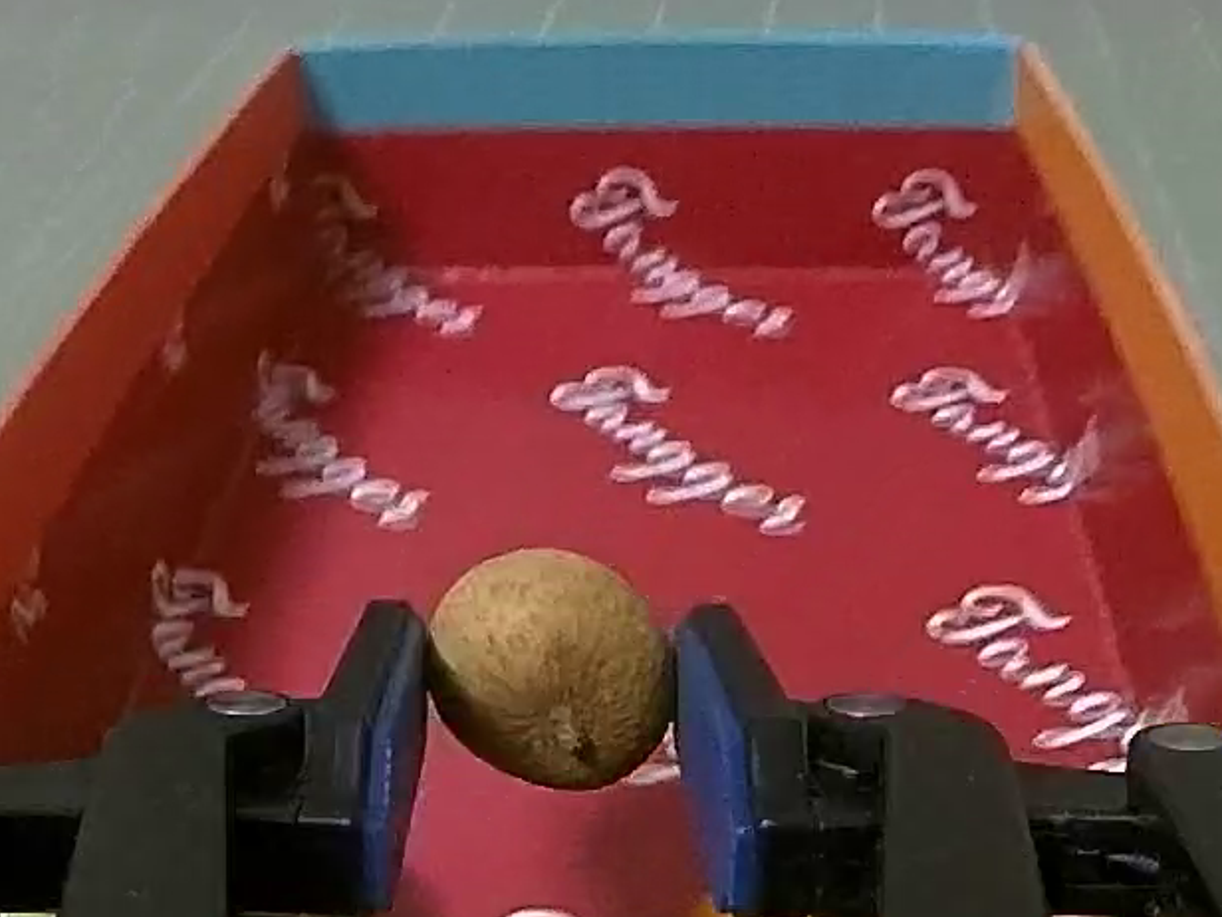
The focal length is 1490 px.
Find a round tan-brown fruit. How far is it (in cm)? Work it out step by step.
Position in the image: (548, 646)
Edges: (550, 550), (550, 785)
Size in the image = 785 - 550 = 235 px
Physical size ≈ 2.3 cm
Distance = focal length * physical size / size in the image = 1490 * 2.3 / 235 = 14.6 cm
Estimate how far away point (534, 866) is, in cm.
19.4
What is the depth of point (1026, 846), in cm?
8.1
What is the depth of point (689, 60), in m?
0.316
